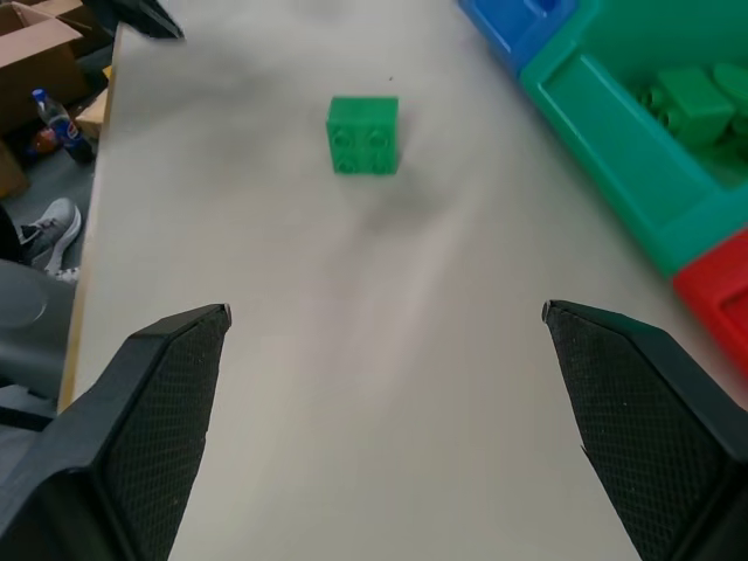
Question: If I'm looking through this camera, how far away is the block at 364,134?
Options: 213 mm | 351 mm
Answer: 213 mm

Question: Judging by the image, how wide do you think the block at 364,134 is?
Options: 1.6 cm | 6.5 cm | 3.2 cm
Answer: 3.2 cm

